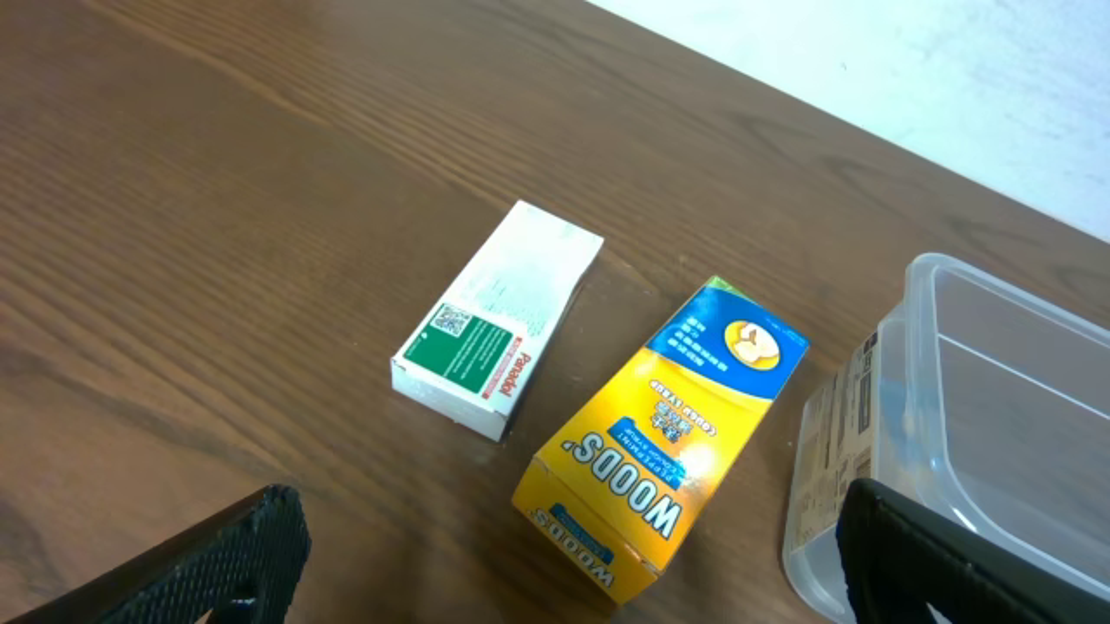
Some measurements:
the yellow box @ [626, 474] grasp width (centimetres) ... 5.3
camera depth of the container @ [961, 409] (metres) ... 0.239
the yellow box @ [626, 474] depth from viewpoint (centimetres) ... 19.8
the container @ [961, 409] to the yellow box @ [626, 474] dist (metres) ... 0.155
